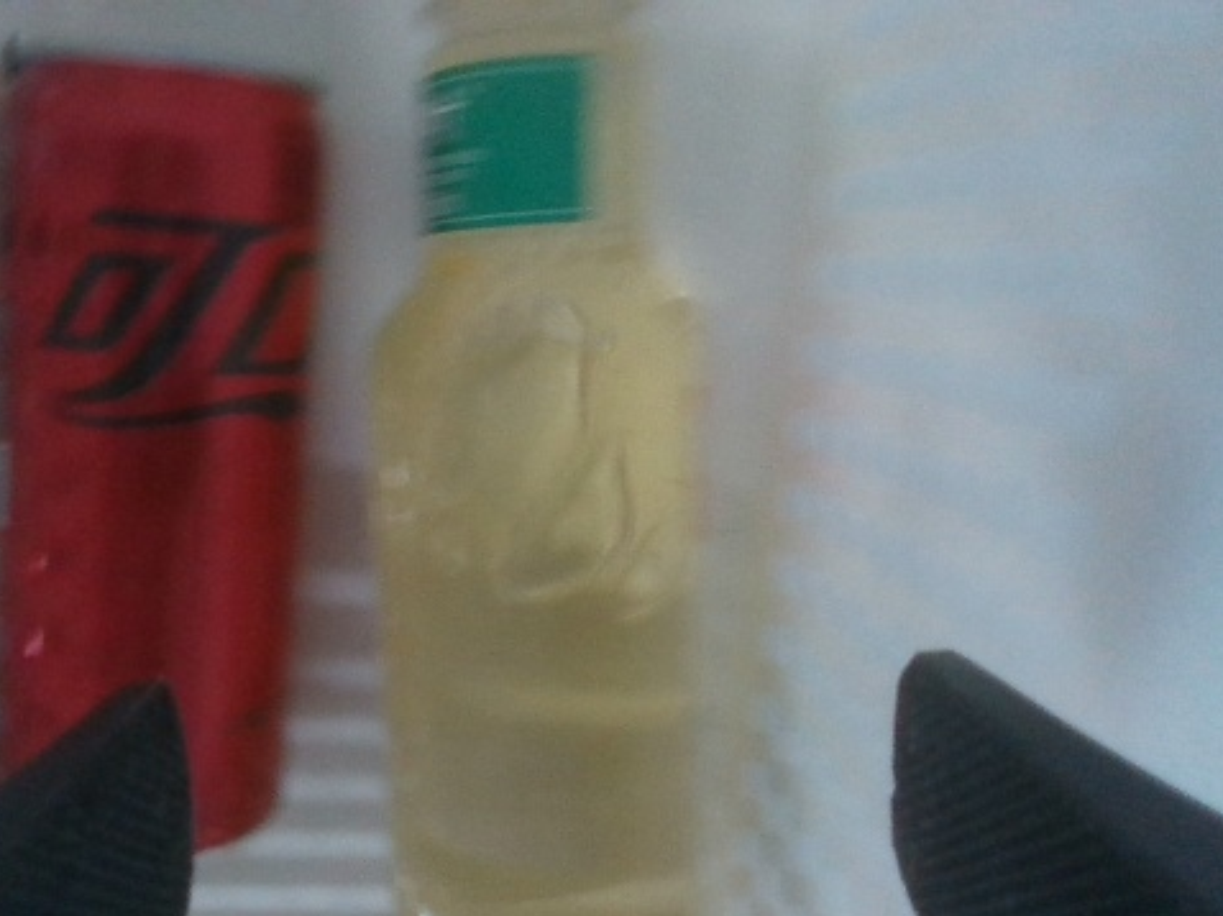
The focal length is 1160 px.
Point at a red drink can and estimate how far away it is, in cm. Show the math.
Location: (157, 438)
Edge pixels: (11, 445), (302, 463)
Span in the image = √((302 − 11)² + (463 − 445)²) = 292 px
True span ≈ 5.2 cm
Distance = focal length × true span ÷ span in the image = 1160 × 5.2 ÷ 292 = 20.7 cm
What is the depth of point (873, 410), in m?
0.27
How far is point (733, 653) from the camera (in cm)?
27.1
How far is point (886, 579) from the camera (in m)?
0.27
